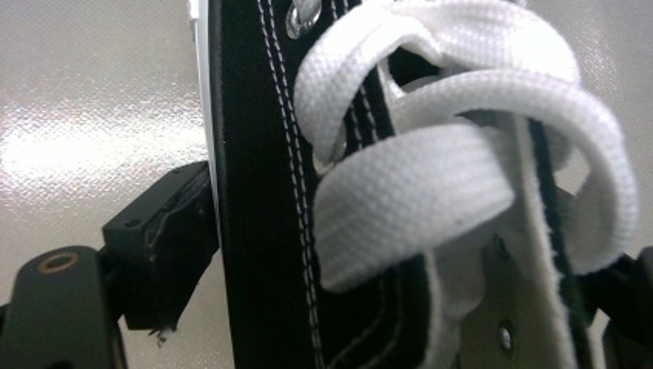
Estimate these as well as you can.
A string stretched from the spot at column 157, row 300 to the spot at column 83, row 349 would measure 0.022 meters.
In this image, the depth of the spot at column 250, row 234 is roughly 0.081 meters.
Comparing how far the spot at column 210, row 199 and the spot at column 73, row 295 are from the camera, the nearer is the spot at column 73, row 295.
The shoe at pixel column 262, row 191 lies at a distance from the spot at column 142, row 260 of about 0.029 meters.
Along the camera's viewing axis, the shoe at pixel column 262, row 191 is 0.079 meters out.
The estimated depth of the spot at column 157, row 300 from the camera is 0.071 meters.
The camera's distance to the spot at column 142, row 260 comes out to 0.069 meters.
The scene depth at the spot at column 207, row 259 is 0.089 meters.
